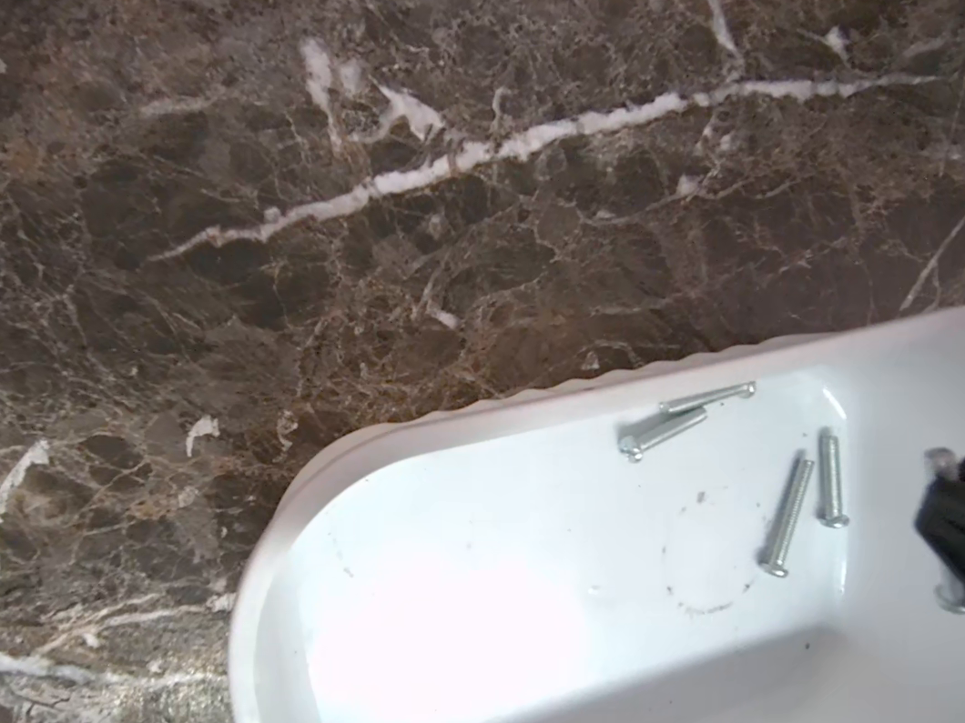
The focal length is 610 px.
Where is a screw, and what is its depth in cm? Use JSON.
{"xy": [774, 557], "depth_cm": 23.5}
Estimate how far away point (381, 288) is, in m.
0.187
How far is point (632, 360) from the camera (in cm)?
21.3
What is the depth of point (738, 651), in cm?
24.5
